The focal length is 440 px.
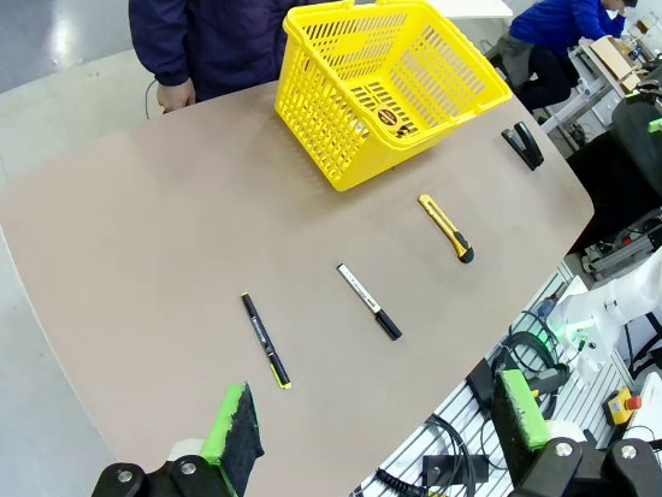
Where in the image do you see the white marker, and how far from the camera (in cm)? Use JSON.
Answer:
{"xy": [368, 301], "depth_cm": 62.5}

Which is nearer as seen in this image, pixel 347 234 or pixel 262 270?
pixel 262 270

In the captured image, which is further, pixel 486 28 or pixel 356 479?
pixel 486 28

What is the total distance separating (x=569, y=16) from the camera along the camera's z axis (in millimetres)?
1835

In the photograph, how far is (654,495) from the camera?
2.53 inches

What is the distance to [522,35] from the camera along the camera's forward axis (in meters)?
2.106

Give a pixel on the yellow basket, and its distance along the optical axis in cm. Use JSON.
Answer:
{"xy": [325, 114], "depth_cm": 58.6}

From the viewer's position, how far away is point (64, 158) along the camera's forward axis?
0.527 m

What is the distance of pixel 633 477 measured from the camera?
71 mm

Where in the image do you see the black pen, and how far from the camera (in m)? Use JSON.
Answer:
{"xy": [265, 339], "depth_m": 0.542}

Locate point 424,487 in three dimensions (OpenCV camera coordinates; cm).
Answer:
(16.0, 41.8, 67.1)

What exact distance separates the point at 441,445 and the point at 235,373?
44.4 centimetres

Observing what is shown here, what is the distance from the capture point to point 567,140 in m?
2.833

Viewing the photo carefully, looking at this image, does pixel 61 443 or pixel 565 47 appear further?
pixel 565 47

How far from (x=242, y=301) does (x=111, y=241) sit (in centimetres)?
19.0

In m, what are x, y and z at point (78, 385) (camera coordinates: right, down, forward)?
(-0.295, 0.159, 0.434)

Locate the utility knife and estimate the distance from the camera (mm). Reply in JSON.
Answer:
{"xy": [444, 228], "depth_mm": 744}

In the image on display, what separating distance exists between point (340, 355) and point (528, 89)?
239.3cm

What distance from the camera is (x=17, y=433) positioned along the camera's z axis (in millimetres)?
990

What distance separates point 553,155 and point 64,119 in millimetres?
1732

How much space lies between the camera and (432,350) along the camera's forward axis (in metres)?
0.643
